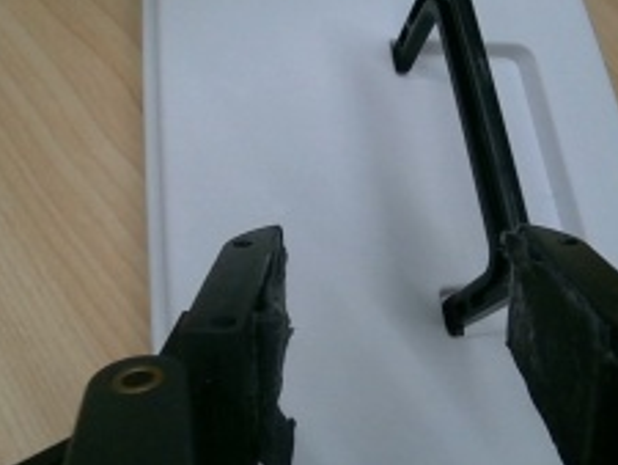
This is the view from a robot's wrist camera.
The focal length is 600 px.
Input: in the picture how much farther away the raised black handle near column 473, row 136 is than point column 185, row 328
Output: 88 millimetres more distance.
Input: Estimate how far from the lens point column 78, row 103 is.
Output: 217 millimetres.
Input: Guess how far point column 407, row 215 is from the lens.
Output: Depth: 194 millimetres.
